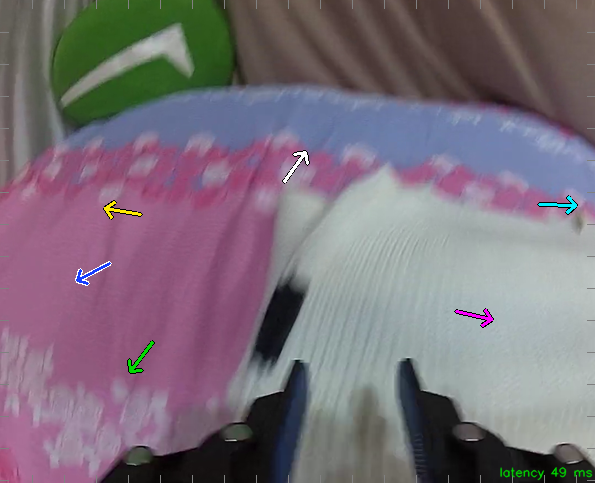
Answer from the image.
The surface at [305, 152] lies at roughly 37.0 centimeters from the camera.
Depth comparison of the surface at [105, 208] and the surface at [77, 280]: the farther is the surface at [105, 208].
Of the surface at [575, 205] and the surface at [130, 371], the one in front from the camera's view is the surface at [130, 371].
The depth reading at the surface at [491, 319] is 18.4 centimeters.
